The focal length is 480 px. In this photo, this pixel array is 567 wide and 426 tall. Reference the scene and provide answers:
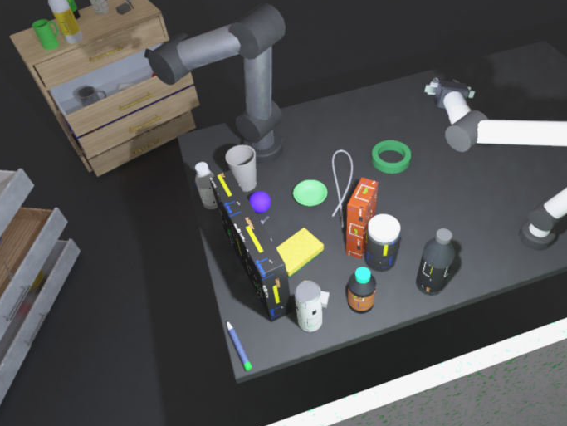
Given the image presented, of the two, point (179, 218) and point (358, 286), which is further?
point (179, 218)

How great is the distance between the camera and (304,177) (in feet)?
4.357

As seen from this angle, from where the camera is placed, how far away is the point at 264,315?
108.0 centimetres

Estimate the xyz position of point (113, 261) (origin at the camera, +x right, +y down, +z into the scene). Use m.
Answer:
(-0.805, 0.227, 2.297)

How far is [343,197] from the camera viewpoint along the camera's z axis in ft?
4.155

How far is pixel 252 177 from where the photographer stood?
4.191ft

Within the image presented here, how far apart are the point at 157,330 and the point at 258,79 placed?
1307 mm

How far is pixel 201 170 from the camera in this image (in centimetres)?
118.2

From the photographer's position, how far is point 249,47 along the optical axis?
41.74 inches

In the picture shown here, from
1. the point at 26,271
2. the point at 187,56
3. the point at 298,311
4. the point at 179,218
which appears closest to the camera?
the point at 298,311

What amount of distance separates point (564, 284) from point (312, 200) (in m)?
1.390

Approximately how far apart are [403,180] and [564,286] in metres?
1.199

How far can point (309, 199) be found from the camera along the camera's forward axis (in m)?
1.271

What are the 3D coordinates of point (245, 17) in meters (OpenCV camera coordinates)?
(-0.084, -0.429, 1.040)

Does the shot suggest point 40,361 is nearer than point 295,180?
No

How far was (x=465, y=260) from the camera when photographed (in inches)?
44.19

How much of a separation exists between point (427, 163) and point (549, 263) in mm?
402
